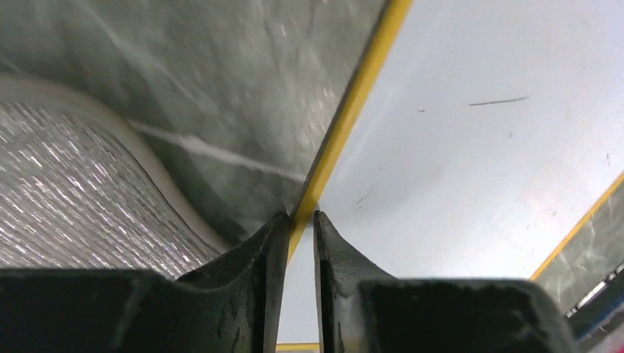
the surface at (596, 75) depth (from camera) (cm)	16
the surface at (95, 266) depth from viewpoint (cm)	13
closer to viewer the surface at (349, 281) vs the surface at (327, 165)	surface at (349, 281)
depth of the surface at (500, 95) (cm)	15
